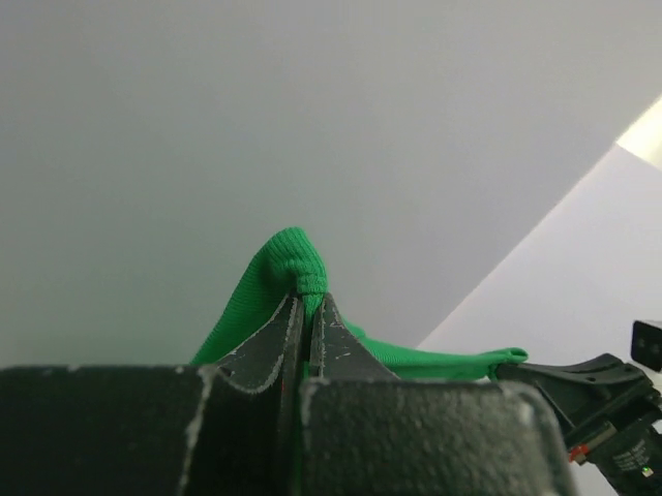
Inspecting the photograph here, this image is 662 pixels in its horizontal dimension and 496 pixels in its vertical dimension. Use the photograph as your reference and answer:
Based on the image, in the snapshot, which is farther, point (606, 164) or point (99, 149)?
point (606, 164)

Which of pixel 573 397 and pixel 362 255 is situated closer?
pixel 573 397

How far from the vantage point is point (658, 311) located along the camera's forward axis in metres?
0.703

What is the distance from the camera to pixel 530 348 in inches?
31.19

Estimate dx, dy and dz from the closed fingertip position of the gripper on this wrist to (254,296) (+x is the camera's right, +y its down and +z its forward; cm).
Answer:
(-2.4, 0.1, 1.6)

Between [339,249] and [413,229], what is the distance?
13.0cm

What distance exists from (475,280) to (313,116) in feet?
1.842

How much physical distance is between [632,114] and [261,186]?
716 mm

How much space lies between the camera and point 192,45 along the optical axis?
0.325 metres

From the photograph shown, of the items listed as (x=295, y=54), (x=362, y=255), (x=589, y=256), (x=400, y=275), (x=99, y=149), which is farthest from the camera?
(x=589, y=256)

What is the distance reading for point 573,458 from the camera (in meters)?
0.342

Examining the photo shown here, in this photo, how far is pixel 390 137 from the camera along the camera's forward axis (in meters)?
0.480

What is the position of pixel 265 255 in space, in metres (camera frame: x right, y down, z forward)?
(-0.025, 0.002, 0.158)

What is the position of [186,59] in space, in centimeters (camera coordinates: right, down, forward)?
(-11.7, -15.7, 32.9)

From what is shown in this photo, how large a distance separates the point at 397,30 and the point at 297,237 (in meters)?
0.338

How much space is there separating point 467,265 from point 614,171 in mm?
335

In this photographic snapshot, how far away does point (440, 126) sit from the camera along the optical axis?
0.510 metres

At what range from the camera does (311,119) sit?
0.415 m

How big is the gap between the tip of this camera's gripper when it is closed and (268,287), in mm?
23

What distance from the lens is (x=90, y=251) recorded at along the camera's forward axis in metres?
0.388

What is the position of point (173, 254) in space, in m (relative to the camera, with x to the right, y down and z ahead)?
(-0.167, 0.004, 0.433)

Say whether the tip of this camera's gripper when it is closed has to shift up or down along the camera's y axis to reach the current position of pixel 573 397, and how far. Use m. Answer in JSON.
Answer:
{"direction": "down", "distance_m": 0.114}

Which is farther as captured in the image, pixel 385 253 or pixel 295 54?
pixel 385 253

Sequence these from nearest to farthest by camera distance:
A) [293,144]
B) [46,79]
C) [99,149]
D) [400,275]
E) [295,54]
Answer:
[46,79], [99,149], [295,54], [293,144], [400,275]

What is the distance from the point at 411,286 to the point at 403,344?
0.627 feet

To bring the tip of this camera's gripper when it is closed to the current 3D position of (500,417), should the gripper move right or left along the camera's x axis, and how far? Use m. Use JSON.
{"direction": "right", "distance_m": 0.019}

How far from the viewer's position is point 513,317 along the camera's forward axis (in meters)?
0.815
